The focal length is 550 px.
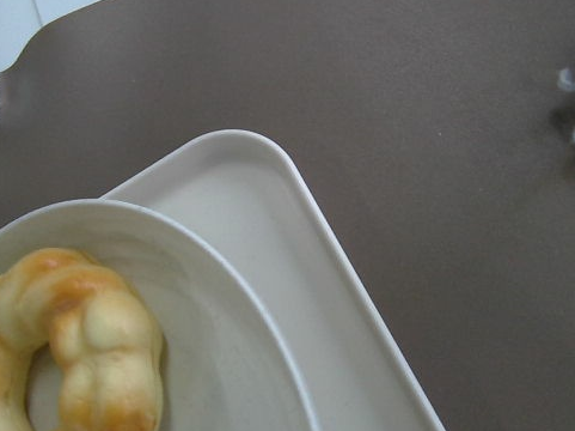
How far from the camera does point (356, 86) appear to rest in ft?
0.76

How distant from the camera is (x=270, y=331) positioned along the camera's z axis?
0.611 ft

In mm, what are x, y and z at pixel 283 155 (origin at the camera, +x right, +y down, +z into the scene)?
(-1, -25, 225)

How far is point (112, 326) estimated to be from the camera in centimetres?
18.4

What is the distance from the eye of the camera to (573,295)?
0.19m

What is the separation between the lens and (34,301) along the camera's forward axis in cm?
18.9

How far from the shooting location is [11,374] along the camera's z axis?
195 millimetres

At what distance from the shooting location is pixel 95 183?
0.26 m

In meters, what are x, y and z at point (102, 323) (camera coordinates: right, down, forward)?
(-0.061, 0.036, 0.183)

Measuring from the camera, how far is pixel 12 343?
19.3 cm

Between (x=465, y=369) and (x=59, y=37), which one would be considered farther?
(x=59, y=37)

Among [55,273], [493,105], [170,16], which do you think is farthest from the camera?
[170,16]

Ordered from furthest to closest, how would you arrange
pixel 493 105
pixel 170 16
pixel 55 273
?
pixel 170 16 → pixel 493 105 → pixel 55 273

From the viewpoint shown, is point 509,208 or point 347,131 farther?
point 347,131

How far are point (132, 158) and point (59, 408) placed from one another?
0.12 metres

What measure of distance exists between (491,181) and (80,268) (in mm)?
154

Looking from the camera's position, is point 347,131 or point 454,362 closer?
point 454,362

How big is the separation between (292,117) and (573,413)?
15.1cm

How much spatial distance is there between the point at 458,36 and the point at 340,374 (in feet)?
0.47

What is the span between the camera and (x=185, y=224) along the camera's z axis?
0.24m

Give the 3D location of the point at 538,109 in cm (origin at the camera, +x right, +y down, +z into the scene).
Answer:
(9.5, -4.0, 21.0)

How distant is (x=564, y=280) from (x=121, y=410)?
0.507 ft

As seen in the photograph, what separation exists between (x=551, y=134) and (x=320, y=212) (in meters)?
0.09
